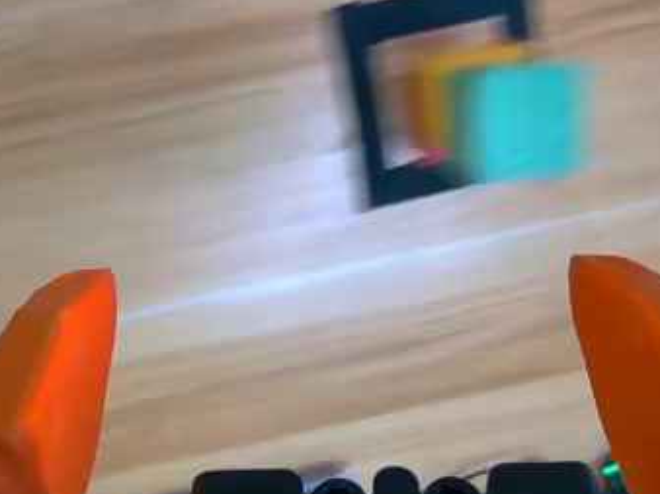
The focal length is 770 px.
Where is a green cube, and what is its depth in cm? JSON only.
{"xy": [522, 114], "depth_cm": 27.3}
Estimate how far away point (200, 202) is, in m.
0.39
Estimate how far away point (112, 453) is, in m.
0.42
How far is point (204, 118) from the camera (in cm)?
38.0
